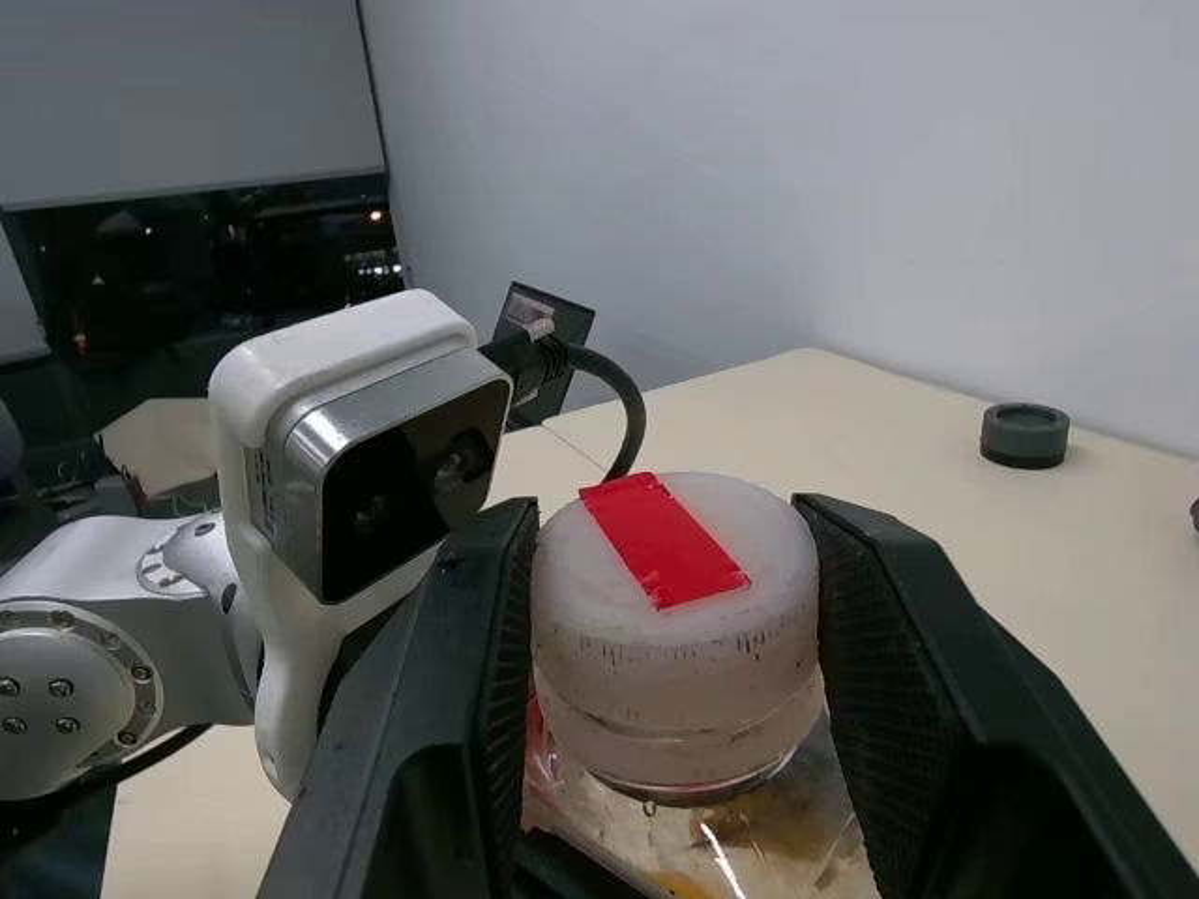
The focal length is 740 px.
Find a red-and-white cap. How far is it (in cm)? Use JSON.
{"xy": [671, 594], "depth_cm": 8.2}
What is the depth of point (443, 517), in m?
0.139
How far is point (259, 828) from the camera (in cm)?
33.3
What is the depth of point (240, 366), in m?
0.112
